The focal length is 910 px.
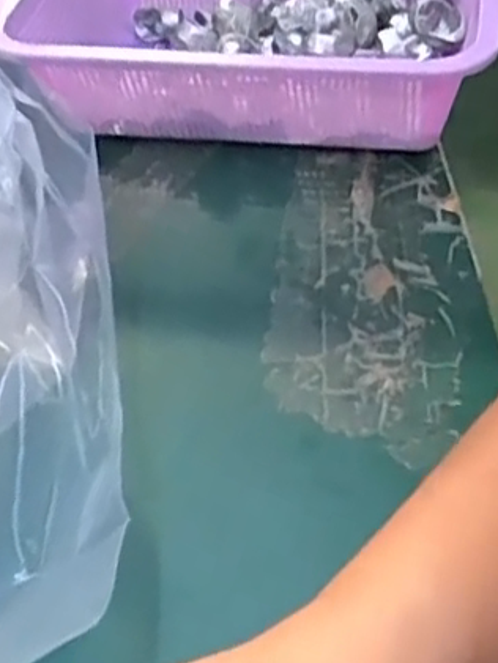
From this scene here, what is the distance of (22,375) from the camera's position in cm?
36.3

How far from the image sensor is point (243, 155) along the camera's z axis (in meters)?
0.490

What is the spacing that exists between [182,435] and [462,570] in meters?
0.165

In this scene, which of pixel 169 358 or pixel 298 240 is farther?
pixel 298 240

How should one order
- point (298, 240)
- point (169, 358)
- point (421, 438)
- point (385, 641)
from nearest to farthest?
point (385, 641) → point (421, 438) → point (169, 358) → point (298, 240)

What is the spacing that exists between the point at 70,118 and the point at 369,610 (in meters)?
0.356

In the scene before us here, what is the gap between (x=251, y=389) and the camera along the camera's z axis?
0.391 metres

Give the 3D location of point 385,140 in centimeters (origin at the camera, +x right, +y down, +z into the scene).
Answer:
(7.2, -10.1, 47.5)

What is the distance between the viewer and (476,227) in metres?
1.452

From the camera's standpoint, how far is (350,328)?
0.406m

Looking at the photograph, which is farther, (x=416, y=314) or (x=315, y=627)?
(x=416, y=314)

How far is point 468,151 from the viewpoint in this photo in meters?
1.513

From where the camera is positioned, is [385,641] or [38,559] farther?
[38,559]

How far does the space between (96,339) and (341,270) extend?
13.0cm

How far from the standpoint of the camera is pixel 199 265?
44.3 cm

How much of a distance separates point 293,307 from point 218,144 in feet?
0.410

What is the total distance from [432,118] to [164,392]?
0.199 meters

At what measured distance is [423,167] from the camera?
475mm

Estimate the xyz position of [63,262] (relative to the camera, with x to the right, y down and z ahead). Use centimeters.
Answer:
(-7.5, -2.8, 37.3)

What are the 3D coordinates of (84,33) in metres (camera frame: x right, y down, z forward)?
(-0.096, -0.174, 0.526)

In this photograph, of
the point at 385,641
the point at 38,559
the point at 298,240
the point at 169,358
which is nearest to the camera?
the point at 385,641

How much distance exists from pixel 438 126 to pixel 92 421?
0.240m

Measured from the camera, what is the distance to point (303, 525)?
0.349 metres
